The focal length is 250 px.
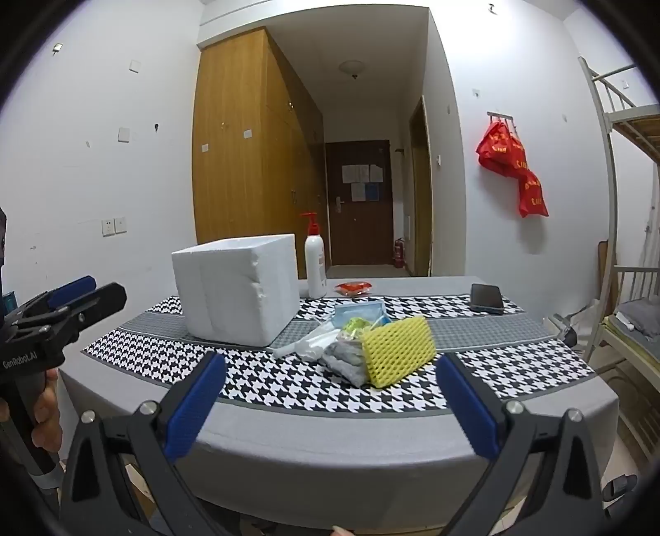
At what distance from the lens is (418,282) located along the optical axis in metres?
0.668

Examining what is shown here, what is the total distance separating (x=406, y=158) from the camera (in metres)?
3.056

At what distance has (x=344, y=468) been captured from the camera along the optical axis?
0.178 meters

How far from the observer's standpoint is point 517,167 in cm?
105.1

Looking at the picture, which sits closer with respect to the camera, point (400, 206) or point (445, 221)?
point (445, 221)

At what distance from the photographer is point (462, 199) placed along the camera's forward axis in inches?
53.15

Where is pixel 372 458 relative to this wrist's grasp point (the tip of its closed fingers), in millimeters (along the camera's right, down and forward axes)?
(36, 122, 54)

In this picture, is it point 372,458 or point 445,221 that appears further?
point 445,221

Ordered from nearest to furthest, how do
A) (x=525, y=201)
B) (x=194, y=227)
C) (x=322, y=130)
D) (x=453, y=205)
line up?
(x=525, y=201) < (x=453, y=205) < (x=194, y=227) < (x=322, y=130)

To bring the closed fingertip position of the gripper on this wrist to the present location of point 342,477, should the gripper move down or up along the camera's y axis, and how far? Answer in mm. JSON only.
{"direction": "down", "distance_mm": 141}

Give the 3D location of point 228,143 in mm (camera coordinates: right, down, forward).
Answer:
(-718, -966, 1482)

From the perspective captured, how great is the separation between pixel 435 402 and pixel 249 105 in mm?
1899

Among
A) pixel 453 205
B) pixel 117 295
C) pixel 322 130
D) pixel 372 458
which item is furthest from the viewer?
pixel 322 130

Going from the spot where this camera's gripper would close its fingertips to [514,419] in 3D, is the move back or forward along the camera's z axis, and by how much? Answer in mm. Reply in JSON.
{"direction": "back", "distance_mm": 75}

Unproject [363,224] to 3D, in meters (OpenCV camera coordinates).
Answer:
(0.533, -0.910, 4.002)

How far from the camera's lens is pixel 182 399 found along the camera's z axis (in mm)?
71

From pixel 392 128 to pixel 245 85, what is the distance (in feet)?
9.437

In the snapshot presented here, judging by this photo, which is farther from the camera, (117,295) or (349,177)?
(349,177)

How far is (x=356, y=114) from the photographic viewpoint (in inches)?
137.40

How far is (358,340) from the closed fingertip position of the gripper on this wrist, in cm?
20.9

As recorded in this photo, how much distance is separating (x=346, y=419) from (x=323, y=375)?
86 mm

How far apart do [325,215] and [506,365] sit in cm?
381.1

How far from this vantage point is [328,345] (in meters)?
0.354

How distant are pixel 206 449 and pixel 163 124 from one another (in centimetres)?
183.7

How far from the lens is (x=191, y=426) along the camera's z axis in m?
0.069

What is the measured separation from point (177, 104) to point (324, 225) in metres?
2.769

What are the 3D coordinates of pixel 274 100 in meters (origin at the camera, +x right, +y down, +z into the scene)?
(-0.446, -1.422, 1.591)
